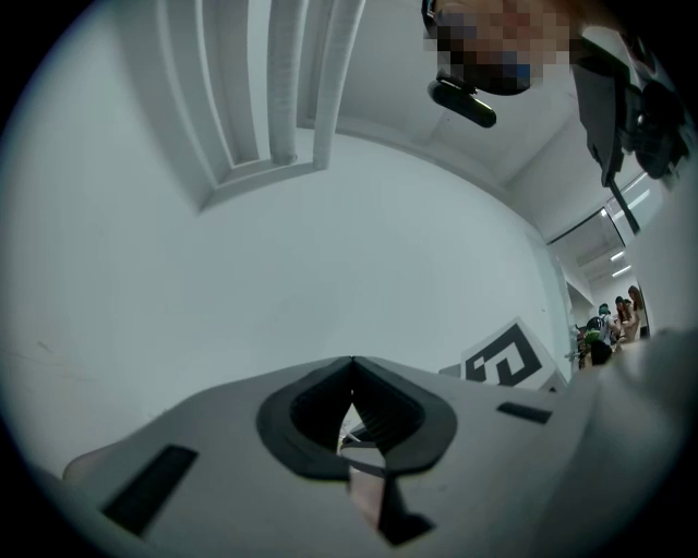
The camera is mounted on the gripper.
**Question:** Could you check if the spot at (398, 332) is closer to the camera than 1.2 metres? Return a boolean.
**Answer:** True

**Question:** I want to know how far the spot at (453, 140) is from the camera. (Unit: meters) Number only.
**Answer:** 1.292

**Question:** Please report the distance between the lens and the spot at (277, 216). (Unit: meters) Number only.
**Answer:** 0.628

**Question:** Say the depth of the spot at (396, 196). (Unit: meters) Number only.
**Answer:** 0.818

**Question:** Compare the depth of the spot at (209, 182) and the spot at (325, 167); which is closer to the camera?
**Answer:** spot at (209, 182)

**Question:** What distance is there between the spot at (398, 332) and the spot at (248, 182) in meters? Number only.
**Answer:** 0.954

